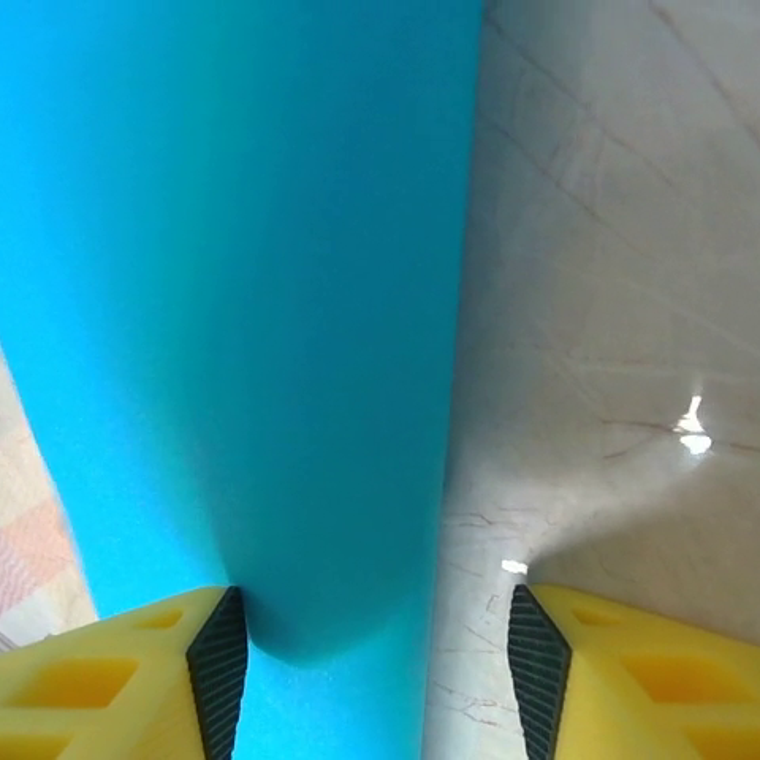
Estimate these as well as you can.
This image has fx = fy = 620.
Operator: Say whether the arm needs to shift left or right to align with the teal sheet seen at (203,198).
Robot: Left for the teal sheet seen at (203,198).
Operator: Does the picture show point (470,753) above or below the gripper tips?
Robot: In the picture, point (470,753) is below the gripper tips.
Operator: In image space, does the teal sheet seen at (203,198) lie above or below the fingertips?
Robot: The teal sheet seen at (203,198) appears above the fingertips in the image.
